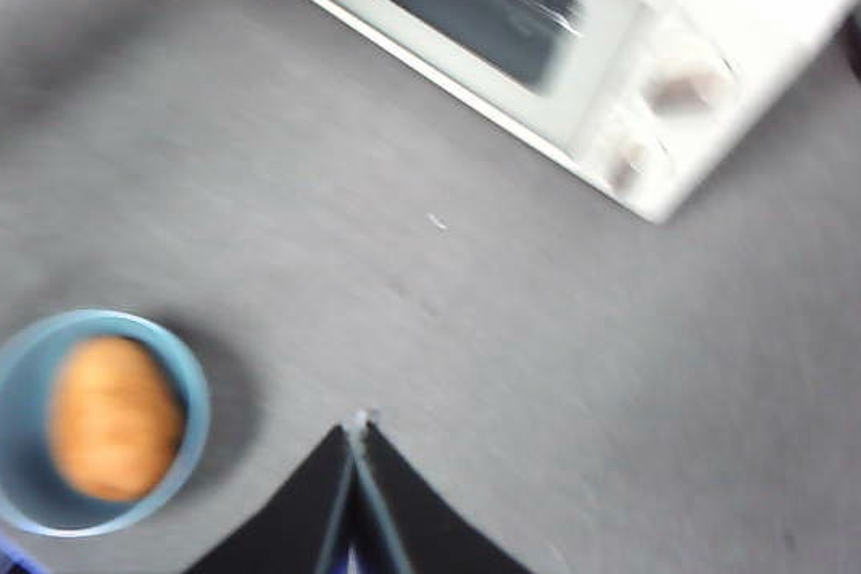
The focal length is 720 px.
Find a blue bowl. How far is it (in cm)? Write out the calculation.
Location: (12, 471)
Edge pixels: (85, 310), (85, 534)
Span in pixels = 534 - 310 = 224 px
Real span: about 12.0 cm
Distance from the camera = focal length * real span / span in pixels = 720 * 12.0 / 224 = 38.6 cm
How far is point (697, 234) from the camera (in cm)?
48.5
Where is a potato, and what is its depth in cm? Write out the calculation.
Location: (115, 415)
Edge pixels: (117, 337), (117, 500)
Span in pixels = 500 - 337 = 163 px
Real span: about 8.8 cm
Distance from the camera = focal length * real span / span in pixels = 720 * 8.8 / 163 = 38.9 cm
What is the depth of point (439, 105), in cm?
51.8
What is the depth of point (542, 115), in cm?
45.3
